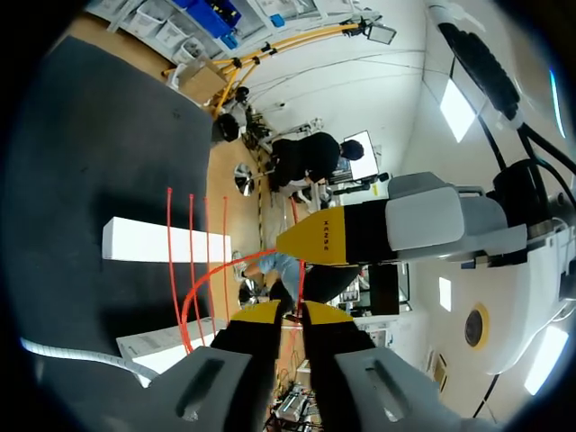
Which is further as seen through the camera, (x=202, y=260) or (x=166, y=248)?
(x=202, y=260)

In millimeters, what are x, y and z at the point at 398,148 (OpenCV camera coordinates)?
(2587, -1764, 3901)

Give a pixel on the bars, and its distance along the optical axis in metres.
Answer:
[154, 241], 0.249 metres

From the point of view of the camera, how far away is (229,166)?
1.828m

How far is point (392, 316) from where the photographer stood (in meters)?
3.909

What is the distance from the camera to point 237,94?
155.9 cm

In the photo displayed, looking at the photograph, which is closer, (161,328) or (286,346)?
(161,328)

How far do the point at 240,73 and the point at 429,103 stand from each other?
273.2 centimetres

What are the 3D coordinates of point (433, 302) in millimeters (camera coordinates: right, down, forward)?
(3086, 1819, 3020)

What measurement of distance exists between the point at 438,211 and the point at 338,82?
110.51 inches

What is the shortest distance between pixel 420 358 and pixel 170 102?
232.39 inches

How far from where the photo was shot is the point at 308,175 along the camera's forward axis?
1708 millimetres

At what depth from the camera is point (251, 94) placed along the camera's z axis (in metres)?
2.139

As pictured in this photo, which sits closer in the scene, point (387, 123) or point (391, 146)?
point (387, 123)

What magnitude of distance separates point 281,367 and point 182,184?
2561 millimetres

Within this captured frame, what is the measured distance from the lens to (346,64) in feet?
5.658

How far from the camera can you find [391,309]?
1708 millimetres

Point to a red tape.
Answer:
(198, 283)

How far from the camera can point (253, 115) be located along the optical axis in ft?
7.419
